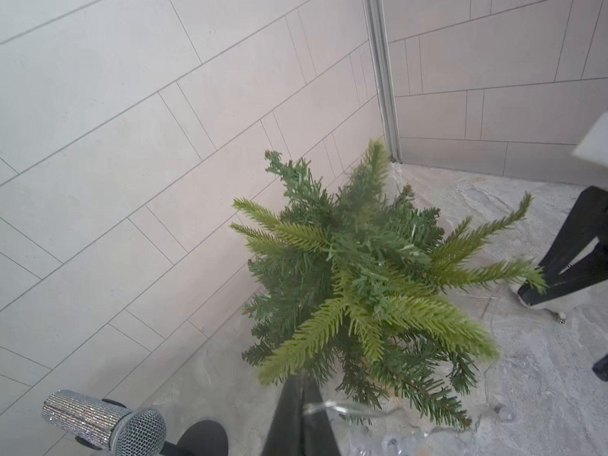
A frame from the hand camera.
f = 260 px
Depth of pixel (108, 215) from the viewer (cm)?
46.5 centimeters.
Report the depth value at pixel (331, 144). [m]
0.723 meters.
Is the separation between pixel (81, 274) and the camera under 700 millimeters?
Yes.
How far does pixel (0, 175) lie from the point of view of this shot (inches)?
14.6 inches.
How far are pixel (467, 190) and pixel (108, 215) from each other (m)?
0.781 meters.
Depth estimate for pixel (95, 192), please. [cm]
44.4 centimeters.
